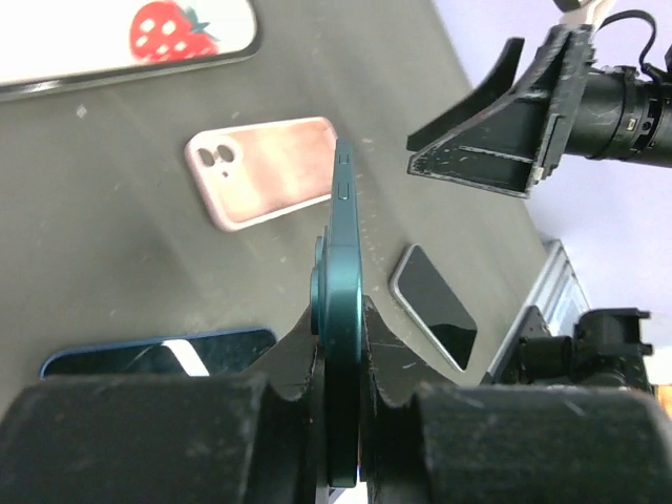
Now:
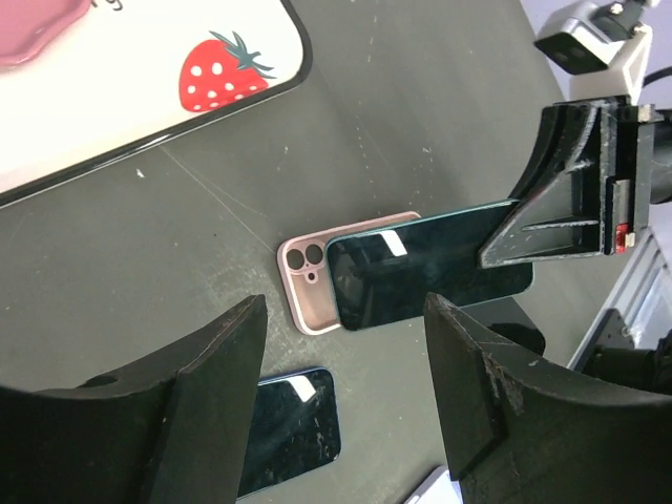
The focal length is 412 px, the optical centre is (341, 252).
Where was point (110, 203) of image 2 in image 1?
[46, 133]
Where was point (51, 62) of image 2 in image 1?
out of view
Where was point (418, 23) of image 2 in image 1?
[359, 30]
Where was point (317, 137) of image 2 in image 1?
[264, 109]
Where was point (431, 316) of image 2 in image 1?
on the gripper
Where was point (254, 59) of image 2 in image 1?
[205, 28]
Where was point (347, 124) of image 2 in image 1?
[293, 103]
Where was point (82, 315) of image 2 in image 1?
[4, 241]
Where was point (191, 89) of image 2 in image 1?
[142, 40]
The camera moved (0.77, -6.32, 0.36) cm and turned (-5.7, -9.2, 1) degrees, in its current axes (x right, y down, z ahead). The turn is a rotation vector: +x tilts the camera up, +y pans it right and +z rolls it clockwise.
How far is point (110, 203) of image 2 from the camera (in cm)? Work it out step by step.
In image 1: (46, 133)
Lens distortion: small
With the camera's turn undone = (46, 133) rotated by (5.7, 9.2, -1) degrees = (127, 105)
Shift in y = 105 - 203 = -98 px
Pixels from centre = 105 - 252 = -147 px
Depth = (focal length × move down - pixels from centre × move ahead) / shift = (412 × (-6.32) - (-147) × 0.36) / (-98) = (-2603.84 - (-52.92)) / (-98) = -2550.92 / (-98) = 26.0 cm
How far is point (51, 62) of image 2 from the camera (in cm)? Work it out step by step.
In image 1: out of view, so can't triangulate
Depth by eye ≈ 25.0 cm
